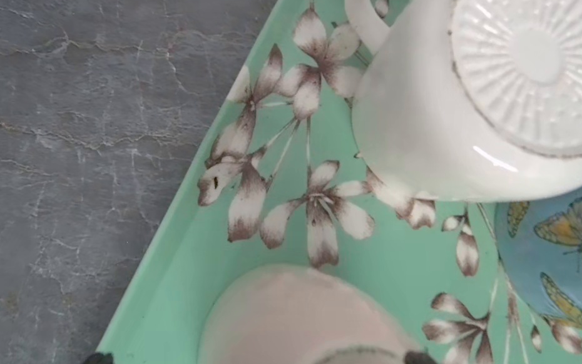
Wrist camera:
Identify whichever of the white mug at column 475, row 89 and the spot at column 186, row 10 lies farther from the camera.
the spot at column 186, row 10
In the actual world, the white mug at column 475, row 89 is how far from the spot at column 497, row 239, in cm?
about 11.8 cm
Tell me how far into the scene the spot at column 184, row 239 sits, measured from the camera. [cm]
about 20.4 cm
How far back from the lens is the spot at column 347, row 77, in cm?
about 23.4 cm
